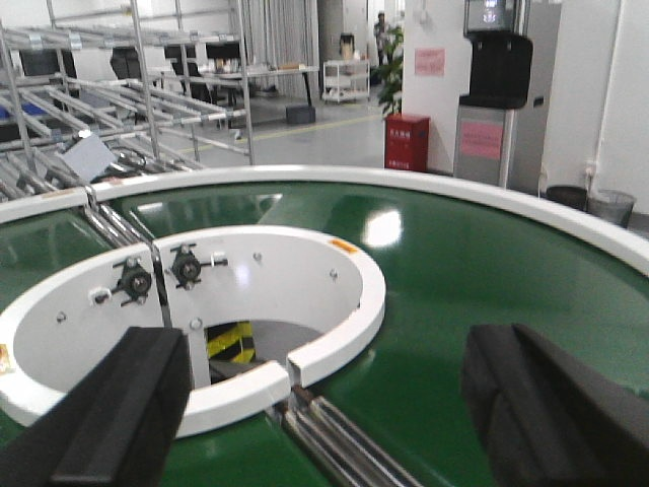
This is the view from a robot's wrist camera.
farther target (pixel (360,193), pixel (371,423)) = pixel (360,193)
pixel (636,87) depth (from camera) = 276.2 centimeters
Distance (pixel (530,385), pixel (556,432)) = 1.1 centimeters
pixel (254,288) camera distance = 114.4 centimeters
pixel (556,432) or pixel (52,226) in front = pixel (556,432)
pixel (530,385) observed depth = 10.0 centimeters
